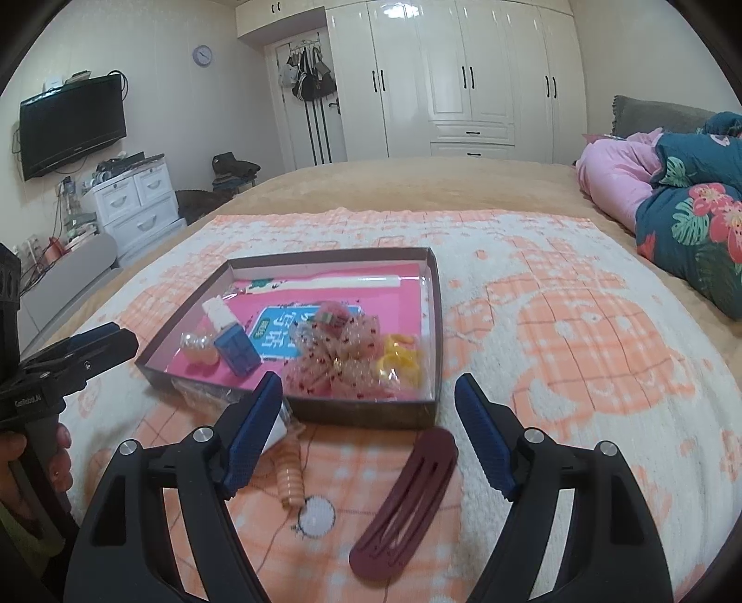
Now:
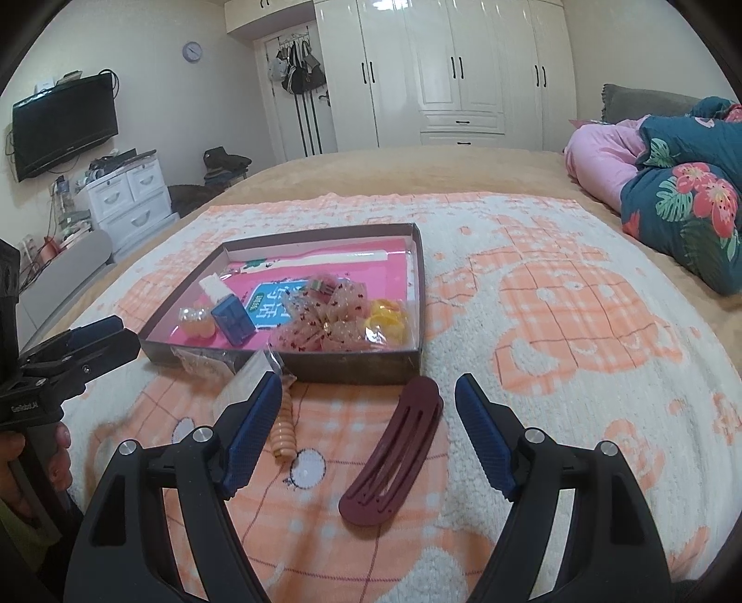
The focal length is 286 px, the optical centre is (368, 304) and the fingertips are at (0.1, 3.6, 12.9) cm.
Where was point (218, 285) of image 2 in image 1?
[221, 310]
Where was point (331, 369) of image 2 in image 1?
[342, 414]
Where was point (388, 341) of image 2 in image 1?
[403, 385]
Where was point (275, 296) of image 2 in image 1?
[281, 322]
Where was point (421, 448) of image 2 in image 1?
[434, 499]
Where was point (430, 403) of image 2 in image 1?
[445, 455]
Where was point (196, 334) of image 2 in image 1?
[198, 360]
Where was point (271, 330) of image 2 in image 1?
[277, 362]
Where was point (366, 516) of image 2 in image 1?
[377, 570]
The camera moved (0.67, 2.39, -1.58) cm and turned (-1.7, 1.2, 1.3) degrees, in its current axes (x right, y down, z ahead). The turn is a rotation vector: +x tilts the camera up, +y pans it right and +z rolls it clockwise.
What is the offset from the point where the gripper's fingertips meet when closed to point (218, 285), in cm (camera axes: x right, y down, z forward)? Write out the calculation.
In image 1: (221, 310)
Lens distortion: too large to triangulate
Depth by eye ≈ 29.7 cm
Right of the camera ≈ -17.4 cm
Down from the camera ≈ -2.2 cm
From the fingertips = (right, down, depth) − fingertips = (-17.4, -2.2, 29.7) − (0.1, 3.6, 12.9) = (-17.5, -5.8, 16.8) cm
Between the fingers? no
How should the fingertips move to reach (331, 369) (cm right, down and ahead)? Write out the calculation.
In image 1: (342, 414)
Lens distortion: too large to triangulate
Depth by eye ≈ 20.7 cm
Right of the camera = (x − centre x) × depth / focal length = (331 − 368) × 20.7 / 286 = -2.7 cm
Down from the camera = (y − centre y) × depth / focal length = (369 − 304) × 20.7 / 286 = 4.7 cm
From the fingertips = (right, down, depth) − fingertips = (-2.7, 4.7, 20.7) − (0.1, 3.6, 12.9) = (-2.8, 1.1, 7.8) cm
Between the fingers? no
